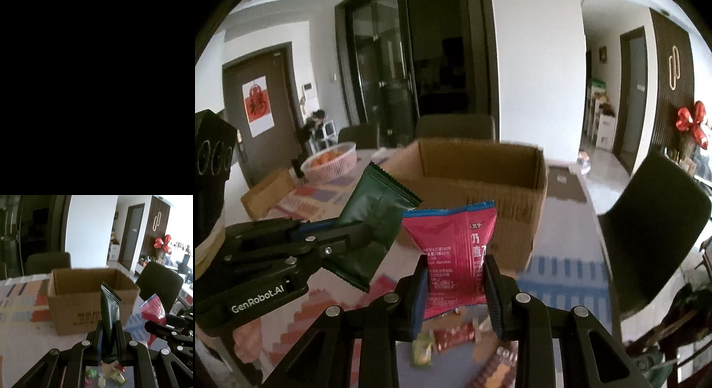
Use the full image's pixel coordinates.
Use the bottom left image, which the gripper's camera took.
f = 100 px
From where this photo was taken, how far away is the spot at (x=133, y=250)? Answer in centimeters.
271.6 centimeters.

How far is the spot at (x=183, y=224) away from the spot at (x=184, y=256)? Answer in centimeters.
Somewhere around 117.7 centimeters.

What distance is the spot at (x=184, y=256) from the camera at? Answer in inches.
99.3 inches or so.

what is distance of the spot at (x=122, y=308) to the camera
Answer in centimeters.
Maybe 27.9 centimeters.

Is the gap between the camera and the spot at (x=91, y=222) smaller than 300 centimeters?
Yes

